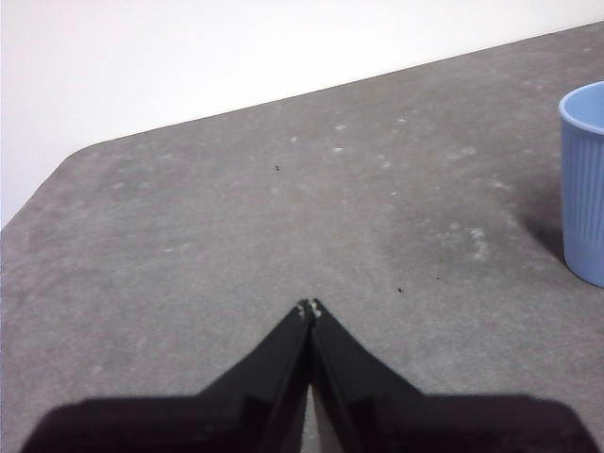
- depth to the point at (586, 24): 0.754 m
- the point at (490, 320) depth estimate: 0.262 m
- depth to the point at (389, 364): 0.250 m
